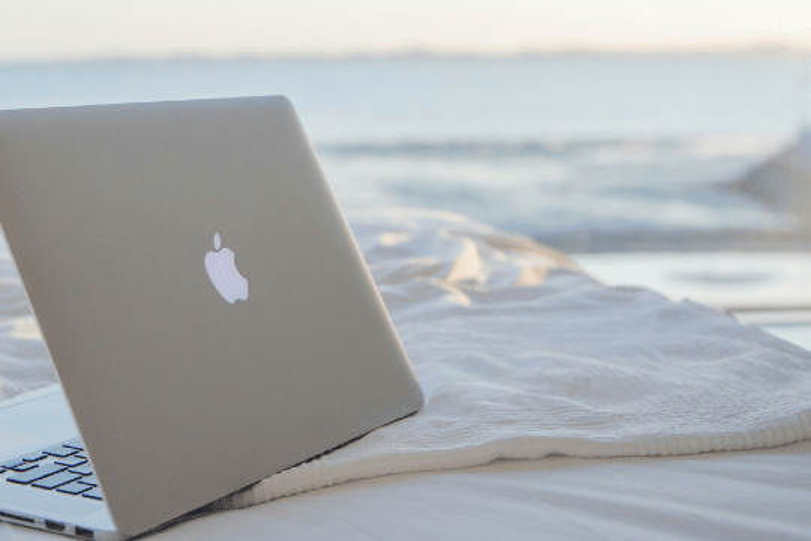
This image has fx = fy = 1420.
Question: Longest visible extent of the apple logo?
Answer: It's 4.2 cm long.

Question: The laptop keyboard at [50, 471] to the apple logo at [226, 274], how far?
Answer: Estimated: 16.3 cm.

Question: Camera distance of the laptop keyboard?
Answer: I'd say 85.6 cm.

